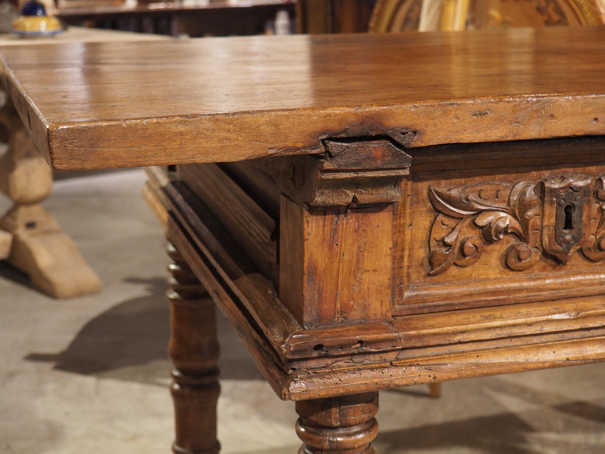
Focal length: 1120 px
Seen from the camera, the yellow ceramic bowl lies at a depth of 3.54 m.
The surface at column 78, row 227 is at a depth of 4.67 m.
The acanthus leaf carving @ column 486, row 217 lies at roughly 1.32 m from the camera.
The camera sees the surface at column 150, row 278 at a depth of 3.91 m.
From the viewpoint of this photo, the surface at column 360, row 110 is 1.17 m away.
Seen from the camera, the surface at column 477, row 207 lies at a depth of 1.31 m.
